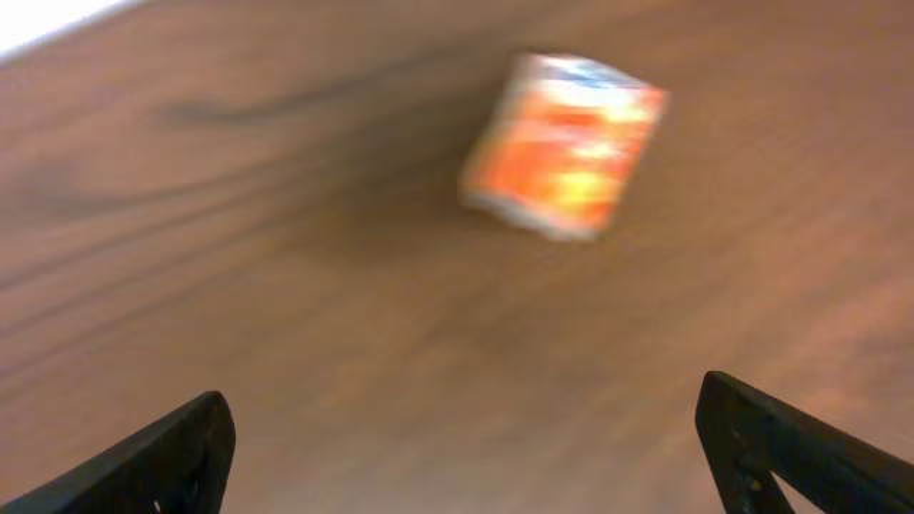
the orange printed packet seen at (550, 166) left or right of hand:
Right.
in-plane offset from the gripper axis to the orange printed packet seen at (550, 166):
4.1 cm right, 2.4 cm up.
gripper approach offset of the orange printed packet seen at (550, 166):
12.4 cm.
